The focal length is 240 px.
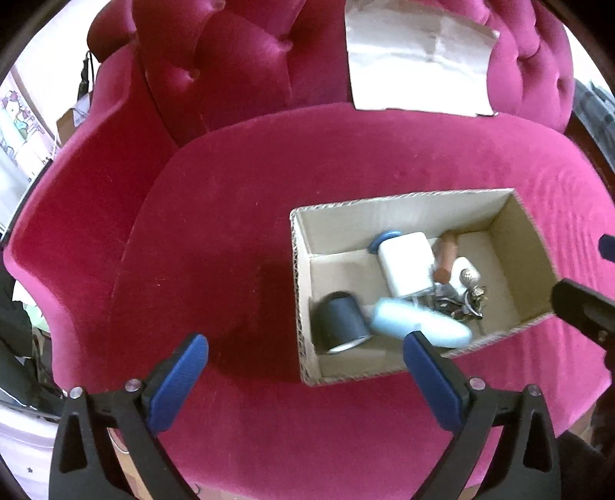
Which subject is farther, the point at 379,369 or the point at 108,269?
the point at 108,269

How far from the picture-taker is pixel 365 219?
0.181 metres

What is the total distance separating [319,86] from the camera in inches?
13.48

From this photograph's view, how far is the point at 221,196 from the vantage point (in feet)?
0.943

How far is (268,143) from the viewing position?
0.324 meters

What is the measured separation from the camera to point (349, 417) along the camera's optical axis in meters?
0.159

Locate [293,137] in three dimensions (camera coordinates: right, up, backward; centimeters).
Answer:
(-1.5, 19.2, -31.8)

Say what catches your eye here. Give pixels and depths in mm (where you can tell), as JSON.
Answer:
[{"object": "padded armrest", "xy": [89, 184]}, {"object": "brown tube", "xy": [444, 255], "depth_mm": 169}, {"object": "pink velvet seat", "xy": [237, 239], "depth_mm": 251}, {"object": "light blue bottle", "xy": [418, 324], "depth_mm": 154}, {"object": "dark cylinder", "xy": [339, 322], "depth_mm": 161}, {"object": "open cardboard box", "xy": [384, 224], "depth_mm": 187}]

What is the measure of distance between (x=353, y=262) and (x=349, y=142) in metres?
0.185

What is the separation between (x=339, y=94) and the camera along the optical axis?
0.351 metres

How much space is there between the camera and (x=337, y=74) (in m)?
0.316

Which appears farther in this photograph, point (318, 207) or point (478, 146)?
point (478, 146)

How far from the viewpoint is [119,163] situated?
0.277m

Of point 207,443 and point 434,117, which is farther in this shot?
point 434,117

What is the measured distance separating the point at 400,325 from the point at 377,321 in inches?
0.70

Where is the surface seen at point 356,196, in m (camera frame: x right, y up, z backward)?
(0.057, 0.076, -0.248)

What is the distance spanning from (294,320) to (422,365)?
129 mm

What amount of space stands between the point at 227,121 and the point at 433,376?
505 mm
